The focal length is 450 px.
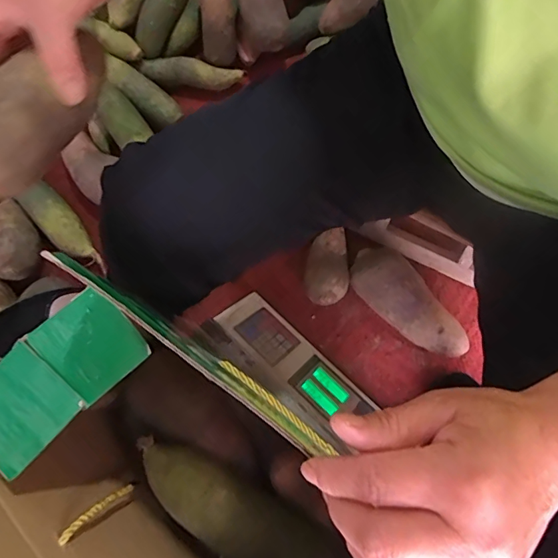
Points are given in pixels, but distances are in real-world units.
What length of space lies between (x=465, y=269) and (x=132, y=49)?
668mm

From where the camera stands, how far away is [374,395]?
0.656 m

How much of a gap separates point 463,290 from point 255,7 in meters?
0.568

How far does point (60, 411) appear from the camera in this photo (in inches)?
13.72

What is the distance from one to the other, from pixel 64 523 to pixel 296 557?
7.86 inches

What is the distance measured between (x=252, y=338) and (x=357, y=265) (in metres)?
0.182

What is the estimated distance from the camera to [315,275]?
2.176 feet

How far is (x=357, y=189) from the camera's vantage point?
43.5 centimetres

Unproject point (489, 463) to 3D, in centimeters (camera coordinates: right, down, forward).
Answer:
(8.4, 7.2, 18.2)

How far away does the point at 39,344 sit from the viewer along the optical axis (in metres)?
0.362

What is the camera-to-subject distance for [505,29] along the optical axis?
210mm

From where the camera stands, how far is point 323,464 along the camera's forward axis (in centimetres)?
21.9

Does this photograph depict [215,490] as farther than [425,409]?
Yes

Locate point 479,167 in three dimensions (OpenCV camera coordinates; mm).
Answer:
(146, -81, 312)

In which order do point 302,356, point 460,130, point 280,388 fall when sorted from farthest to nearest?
1. point 302,356
2. point 280,388
3. point 460,130

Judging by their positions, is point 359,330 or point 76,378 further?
point 359,330

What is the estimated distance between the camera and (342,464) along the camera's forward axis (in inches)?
8.28

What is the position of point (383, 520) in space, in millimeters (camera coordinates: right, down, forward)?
(44, 98, 195)

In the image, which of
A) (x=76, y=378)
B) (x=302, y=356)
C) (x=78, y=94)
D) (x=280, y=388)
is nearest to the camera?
(x=78, y=94)

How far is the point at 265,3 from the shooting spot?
0.712m

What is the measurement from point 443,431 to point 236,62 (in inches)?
30.49

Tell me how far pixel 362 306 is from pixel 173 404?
1.124 feet
